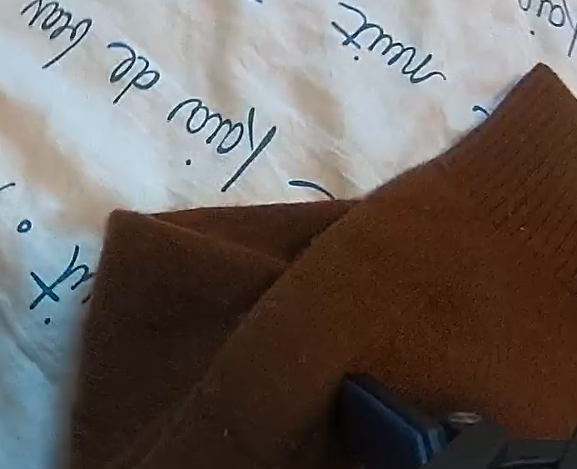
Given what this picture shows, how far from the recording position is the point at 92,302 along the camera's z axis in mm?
166

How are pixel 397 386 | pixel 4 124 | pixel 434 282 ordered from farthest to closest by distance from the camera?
pixel 4 124
pixel 434 282
pixel 397 386

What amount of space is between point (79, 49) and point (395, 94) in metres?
0.11

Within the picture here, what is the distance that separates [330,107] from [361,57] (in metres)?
0.02

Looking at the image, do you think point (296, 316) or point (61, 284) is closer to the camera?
point (296, 316)

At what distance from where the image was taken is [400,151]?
0.19 meters

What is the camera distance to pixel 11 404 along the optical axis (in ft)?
0.52

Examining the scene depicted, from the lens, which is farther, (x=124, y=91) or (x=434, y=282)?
(x=124, y=91)

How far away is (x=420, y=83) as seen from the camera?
20.4 centimetres

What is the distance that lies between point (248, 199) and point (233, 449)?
0.277 feet

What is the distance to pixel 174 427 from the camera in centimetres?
12.2

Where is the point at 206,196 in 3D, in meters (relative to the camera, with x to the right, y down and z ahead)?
(-0.024, -0.012, 0.186)

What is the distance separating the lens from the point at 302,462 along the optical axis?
126 millimetres

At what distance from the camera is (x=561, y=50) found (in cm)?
21.6

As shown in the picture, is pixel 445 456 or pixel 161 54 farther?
pixel 161 54

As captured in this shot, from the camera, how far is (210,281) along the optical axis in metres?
0.15

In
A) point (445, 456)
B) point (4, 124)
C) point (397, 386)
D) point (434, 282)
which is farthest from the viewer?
point (4, 124)

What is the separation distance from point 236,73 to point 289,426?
123 mm

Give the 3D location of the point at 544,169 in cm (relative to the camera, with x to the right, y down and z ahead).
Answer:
(8.2, -2.0, 18.6)

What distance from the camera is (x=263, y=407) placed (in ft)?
0.41

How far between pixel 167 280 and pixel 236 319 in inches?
0.86

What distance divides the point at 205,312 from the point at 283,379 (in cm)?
2.8

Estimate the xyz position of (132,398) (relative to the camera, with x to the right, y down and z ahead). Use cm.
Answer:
(-3.7, 4.0, 14.5)
